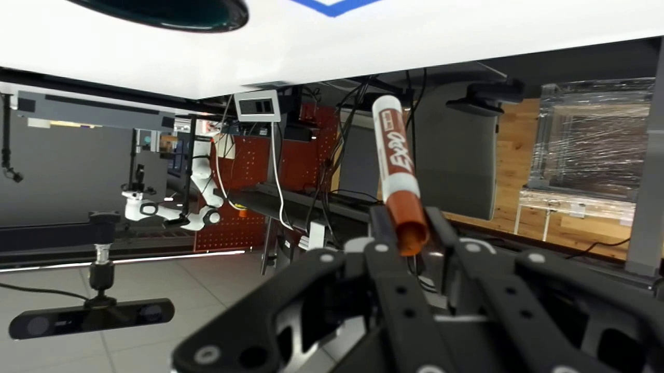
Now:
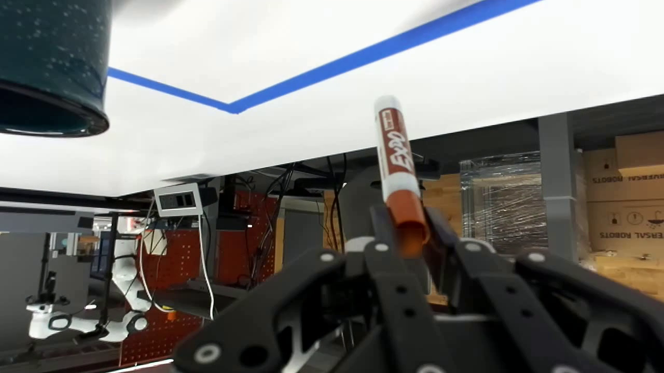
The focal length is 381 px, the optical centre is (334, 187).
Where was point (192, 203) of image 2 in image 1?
[270, 110]
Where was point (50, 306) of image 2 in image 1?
[140, 194]
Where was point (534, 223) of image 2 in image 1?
[617, 159]
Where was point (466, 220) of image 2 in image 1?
[538, 150]
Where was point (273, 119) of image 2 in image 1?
[369, 24]
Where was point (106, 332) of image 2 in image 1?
[187, 221]
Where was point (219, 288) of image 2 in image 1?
[285, 193]
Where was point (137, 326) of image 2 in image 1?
[211, 219]
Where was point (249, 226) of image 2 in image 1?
[313, 138]
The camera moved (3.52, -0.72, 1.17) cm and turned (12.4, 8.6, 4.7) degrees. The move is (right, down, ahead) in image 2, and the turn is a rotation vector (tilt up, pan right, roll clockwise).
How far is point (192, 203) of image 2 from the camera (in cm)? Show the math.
In image 1: (270, 110)
Lens distortion: small
With the camera's turn undone = (270, 110) rotated by (-12.4, -8.6, -4.7) degrees = (208, 200)
Disparity in x = 208 - 192 = 16 px
Pixels from centre = 208 - 334 = -126 px
Depth = (focal length · move right - pixels from centre · move ahead) / disparity = (381 · 3.52 - (-126) · 1.17) / 16 = (1341.12 - (-147.42)) / 16 = 1488.54 / 16 = 93.0 cm
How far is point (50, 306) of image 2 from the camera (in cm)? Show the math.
In image 1: (140, 194)
Lens distortion: small
With the camera's turn undone = (140, 194) rotated by (-12.4, -8.6, -4.7) degrees = (58, 304)
Disparity in x = 58 - 50 = 8 px, too small to triangulate
Depth by eye ≈ 214.3 cm
